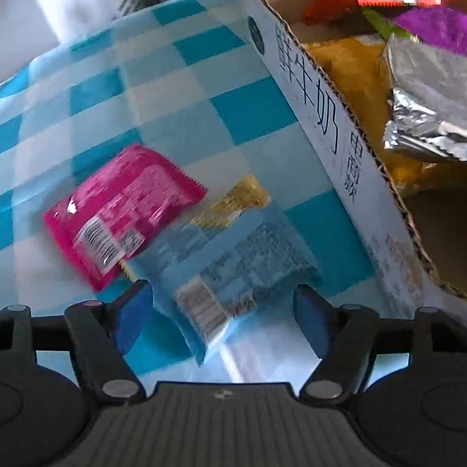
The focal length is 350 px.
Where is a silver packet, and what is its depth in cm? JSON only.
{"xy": [443, 109], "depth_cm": 11.7}
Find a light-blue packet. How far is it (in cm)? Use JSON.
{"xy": [229, 265], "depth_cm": 16.8}
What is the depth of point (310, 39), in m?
0.26
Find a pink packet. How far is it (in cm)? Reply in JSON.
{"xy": [121, 213], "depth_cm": 19.5}
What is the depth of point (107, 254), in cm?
18.6
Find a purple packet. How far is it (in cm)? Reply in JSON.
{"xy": [466, 38], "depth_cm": 16.0}
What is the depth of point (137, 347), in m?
0.17
